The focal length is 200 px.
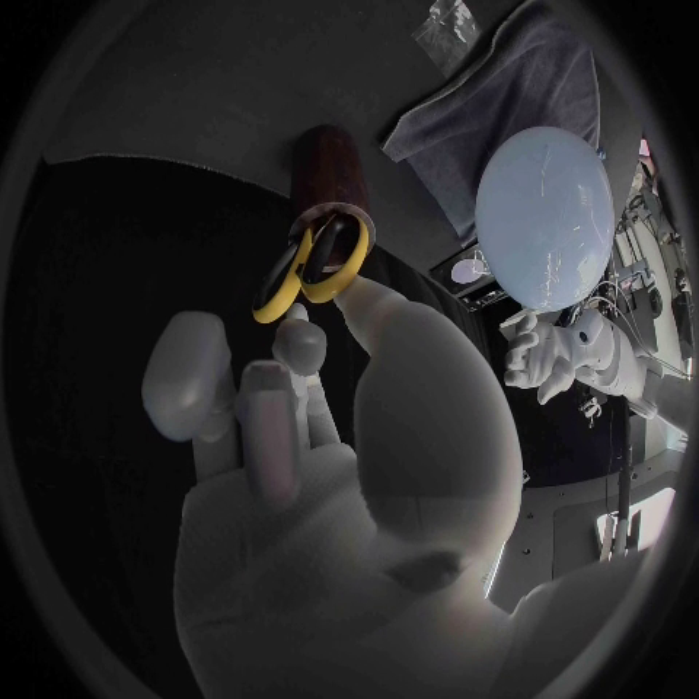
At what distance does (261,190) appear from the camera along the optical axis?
0.712ft

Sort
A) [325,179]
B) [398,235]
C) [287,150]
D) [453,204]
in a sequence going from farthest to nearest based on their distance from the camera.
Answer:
[398,235] > [453,204] > [287,150] > [325,179]

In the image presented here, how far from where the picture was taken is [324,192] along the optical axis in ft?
0.457

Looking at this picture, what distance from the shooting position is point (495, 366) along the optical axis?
201.5cm

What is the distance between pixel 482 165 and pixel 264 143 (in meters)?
0.287

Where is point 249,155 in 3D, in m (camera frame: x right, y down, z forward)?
(-0.112, -0.183, 0.173)

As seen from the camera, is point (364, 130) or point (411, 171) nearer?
point (364, 130)

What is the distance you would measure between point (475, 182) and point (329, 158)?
229 millimetres

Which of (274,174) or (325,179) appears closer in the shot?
(325,179)

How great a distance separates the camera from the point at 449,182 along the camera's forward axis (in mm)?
225

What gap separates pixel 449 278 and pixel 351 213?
1.352 ft

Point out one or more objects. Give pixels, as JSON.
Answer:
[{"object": "small crinkled clear wrapper", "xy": [444, 22]}, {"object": "scissors", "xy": [310, 274]}]

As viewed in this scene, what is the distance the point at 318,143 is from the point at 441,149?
15.6 centimetres

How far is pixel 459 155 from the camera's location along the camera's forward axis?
7.22 inches

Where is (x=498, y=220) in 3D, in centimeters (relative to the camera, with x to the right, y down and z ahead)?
(16.6, -11.0, 15.5)

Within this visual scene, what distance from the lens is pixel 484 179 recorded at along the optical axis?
16.7 cm

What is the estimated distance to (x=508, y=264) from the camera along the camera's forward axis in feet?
0.541

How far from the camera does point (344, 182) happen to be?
0.145 metres
